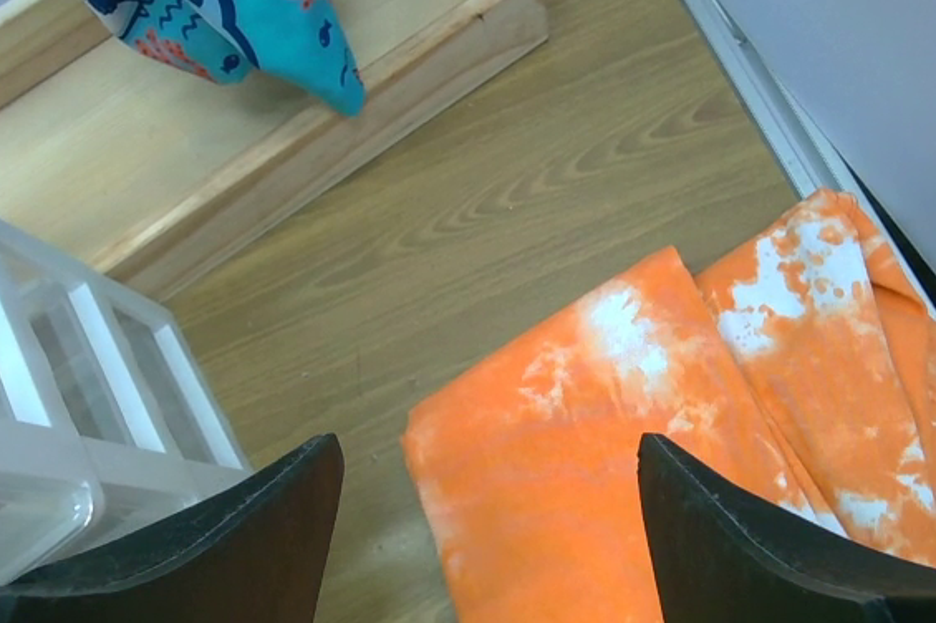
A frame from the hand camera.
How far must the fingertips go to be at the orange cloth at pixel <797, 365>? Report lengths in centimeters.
20.9
